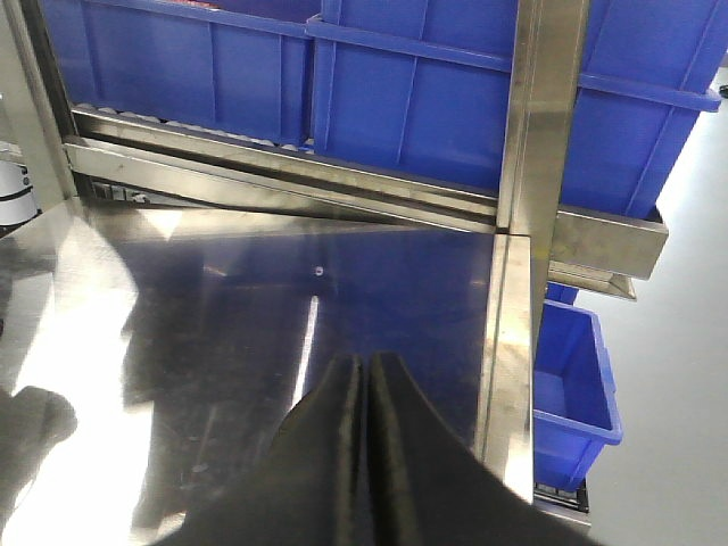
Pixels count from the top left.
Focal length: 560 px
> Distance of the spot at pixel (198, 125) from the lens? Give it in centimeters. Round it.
Its depth is about 84 cm.
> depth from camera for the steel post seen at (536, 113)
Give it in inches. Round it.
The depth is 23 in.
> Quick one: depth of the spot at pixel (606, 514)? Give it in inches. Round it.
Around 49 in.
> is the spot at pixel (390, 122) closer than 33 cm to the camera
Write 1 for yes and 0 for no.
0
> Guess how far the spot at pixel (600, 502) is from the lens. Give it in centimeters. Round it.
That's 127 cm.
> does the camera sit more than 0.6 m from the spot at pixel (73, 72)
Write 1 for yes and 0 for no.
1
